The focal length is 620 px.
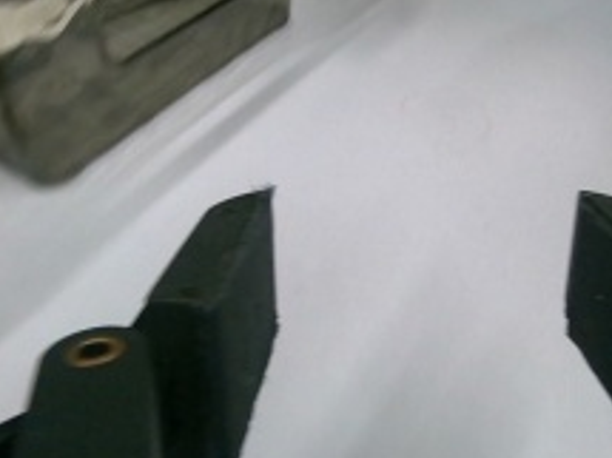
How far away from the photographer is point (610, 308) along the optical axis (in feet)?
0.27

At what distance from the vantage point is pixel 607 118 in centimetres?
26.1

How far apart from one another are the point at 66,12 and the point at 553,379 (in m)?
0.18

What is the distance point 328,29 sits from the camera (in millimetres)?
299

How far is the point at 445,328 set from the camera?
0.19m

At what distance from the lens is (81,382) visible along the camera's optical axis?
0.07 m

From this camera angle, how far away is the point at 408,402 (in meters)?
0.17

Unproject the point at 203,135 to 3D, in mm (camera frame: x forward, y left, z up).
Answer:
(244, 39, 37)

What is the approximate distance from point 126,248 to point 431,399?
0.11m

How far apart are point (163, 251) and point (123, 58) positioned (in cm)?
7.0

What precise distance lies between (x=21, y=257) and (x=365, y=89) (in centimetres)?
14.9

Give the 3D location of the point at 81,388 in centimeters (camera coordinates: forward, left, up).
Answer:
(6.5, 2.2, -1.6)

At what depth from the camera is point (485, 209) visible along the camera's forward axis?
0.22 metres

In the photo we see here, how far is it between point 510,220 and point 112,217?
0.14 m

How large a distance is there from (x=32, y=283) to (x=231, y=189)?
0.07 m

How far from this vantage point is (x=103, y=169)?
230mm

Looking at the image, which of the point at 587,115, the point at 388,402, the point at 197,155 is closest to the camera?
the point at 388,402

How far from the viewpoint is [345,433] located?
16.7 cm

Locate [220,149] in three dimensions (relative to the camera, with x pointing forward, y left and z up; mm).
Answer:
(240, 32, 31)

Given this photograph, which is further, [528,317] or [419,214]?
[419,214]

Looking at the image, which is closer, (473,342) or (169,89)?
(473,342)

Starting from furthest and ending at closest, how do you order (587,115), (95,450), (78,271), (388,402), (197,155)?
(587,115), (197,155), (78,271), (388,402), (95,450)
